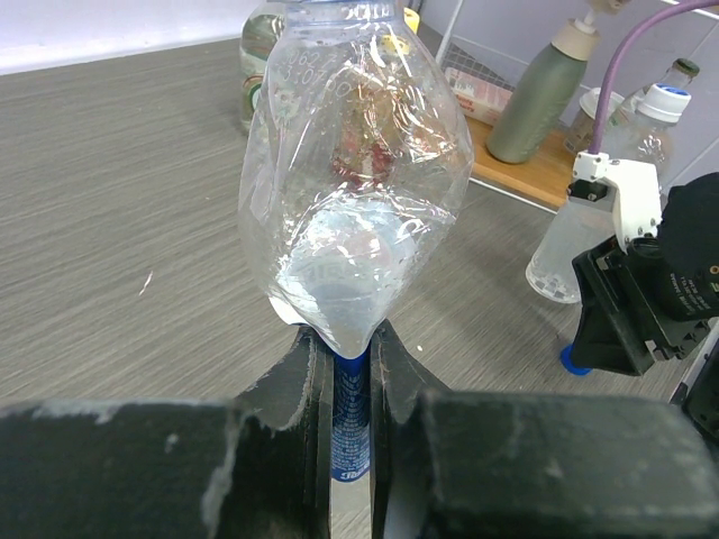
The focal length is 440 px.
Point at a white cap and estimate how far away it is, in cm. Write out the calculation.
Pixel: (665, 101)
Edges: (647, 94), (682, 111)
Size in the image = sqrt((682 - 647)^2 + (111 - 94)^2) = 39 px
Real size: about 2.9 cm
Distance from the camera = focal length * real size / size in the image = 440 * 2.9 / 39 = 32.7 cm
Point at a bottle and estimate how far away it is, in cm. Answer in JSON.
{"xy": [580, 227], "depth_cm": 38.6}
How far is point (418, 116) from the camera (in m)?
0.099
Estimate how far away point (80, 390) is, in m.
0.305
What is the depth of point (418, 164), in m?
0.101
